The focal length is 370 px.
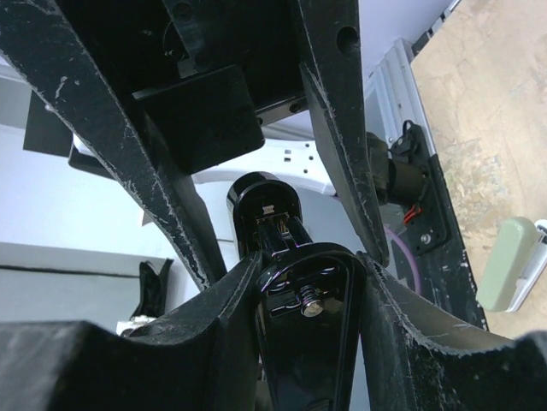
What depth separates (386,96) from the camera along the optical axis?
65.8cm

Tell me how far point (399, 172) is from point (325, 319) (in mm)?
415

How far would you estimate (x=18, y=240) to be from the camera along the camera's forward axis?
2.47 meters

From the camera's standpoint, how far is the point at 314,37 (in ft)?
0.38

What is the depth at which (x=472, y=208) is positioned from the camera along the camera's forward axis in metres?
0.44

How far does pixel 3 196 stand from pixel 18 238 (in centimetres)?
31.0

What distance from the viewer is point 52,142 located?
1144 millimetres

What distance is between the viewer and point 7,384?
32 millimetres

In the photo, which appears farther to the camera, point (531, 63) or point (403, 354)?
point (531, 63)

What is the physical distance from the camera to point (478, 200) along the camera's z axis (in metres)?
0.43

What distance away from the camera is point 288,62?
149 millimetres

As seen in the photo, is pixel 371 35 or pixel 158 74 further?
pixel 371 35

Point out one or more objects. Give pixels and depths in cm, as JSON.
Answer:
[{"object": "glossy black stapler shell", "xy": [309, 342], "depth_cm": 12.4}]

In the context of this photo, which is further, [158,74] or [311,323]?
[158,74]

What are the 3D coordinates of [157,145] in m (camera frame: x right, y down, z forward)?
(-0.039, -0.020, 0.133)

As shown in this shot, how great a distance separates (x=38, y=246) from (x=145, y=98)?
109.01 inches

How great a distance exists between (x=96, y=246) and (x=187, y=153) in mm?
2690

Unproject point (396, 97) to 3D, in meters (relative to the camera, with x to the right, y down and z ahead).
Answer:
(0.216, -0.190, 0.632)
